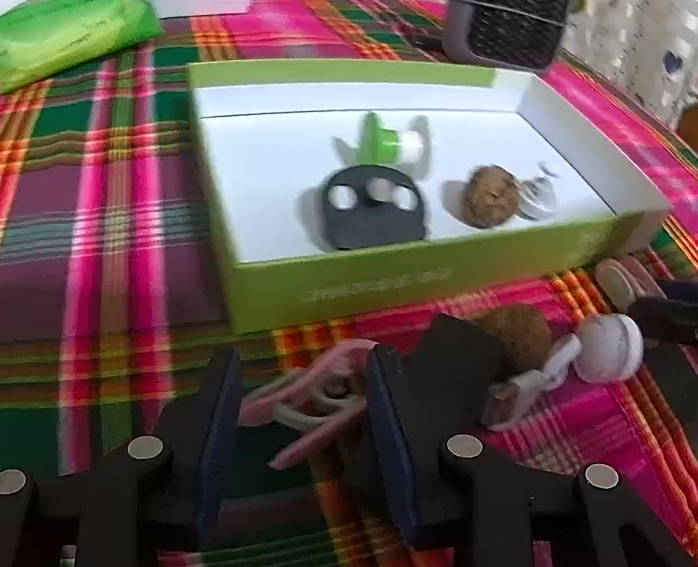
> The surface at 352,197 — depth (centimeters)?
About 19cm.
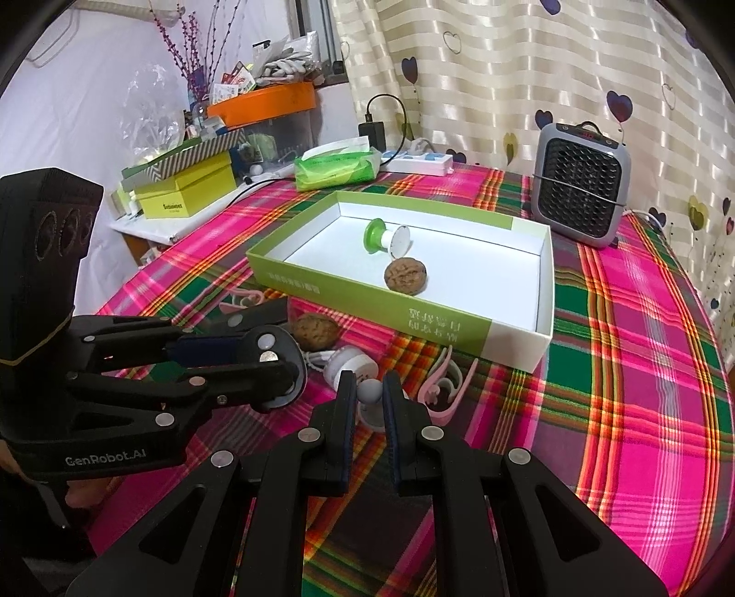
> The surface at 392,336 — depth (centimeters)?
About 19cm.
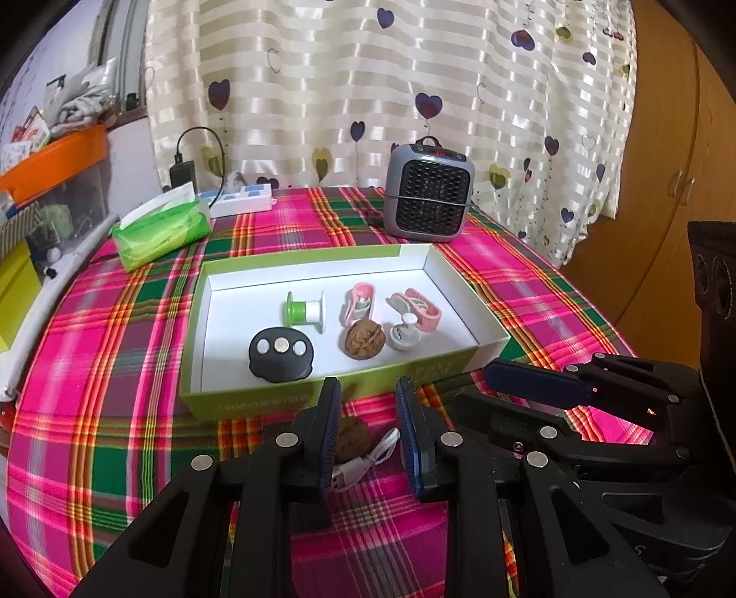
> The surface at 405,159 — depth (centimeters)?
About 31cm.
